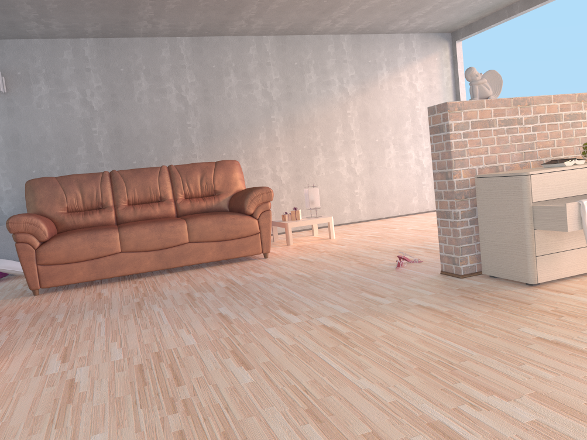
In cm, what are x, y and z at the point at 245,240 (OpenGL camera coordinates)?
(-43, -19, -464)

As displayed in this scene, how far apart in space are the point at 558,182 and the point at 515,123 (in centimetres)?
61

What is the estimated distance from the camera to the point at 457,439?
1.35 metres

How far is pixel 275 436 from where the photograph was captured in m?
1.47

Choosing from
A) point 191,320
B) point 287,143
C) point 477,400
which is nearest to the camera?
point 477,400

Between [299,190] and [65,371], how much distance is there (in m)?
4.68

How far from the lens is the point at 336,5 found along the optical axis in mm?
5544

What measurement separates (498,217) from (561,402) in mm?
1584

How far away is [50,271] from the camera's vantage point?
412cm

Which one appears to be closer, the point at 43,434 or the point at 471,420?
the point at 471,420

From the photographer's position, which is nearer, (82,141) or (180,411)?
(180,411)

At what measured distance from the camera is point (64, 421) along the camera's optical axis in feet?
5.64

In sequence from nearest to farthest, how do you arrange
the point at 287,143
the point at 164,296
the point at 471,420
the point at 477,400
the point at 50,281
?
the point at 471,420 → the point at 477,400 → the point at 164,296 → the point at 50,281 → the point at 287,143

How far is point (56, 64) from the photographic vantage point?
5.64 m

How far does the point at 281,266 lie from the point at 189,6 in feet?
9.05

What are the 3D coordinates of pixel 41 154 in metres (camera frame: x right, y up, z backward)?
(-2.73, 0.71, -5.63)

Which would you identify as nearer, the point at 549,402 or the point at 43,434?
the point at 549,402

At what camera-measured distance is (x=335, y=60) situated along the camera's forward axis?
674 centimetres

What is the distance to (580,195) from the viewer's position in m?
3.01

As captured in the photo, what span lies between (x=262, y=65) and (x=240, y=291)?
3.80m

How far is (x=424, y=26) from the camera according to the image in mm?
6776

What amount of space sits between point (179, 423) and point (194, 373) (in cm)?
42

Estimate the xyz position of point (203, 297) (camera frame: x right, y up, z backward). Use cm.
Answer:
(-59, -51, -339)
